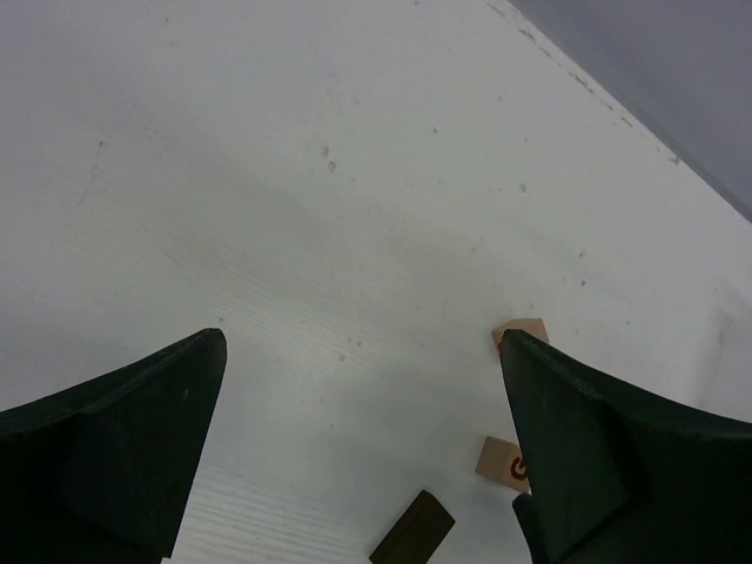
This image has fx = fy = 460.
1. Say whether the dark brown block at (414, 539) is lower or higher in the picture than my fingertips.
lower
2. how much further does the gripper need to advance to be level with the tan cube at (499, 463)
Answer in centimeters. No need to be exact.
5 cm
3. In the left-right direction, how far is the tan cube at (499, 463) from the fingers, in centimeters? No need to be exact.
right: 10 cm
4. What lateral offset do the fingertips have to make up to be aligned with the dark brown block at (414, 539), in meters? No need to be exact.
right: 0.03 m
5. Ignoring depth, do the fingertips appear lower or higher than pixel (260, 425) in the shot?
higher
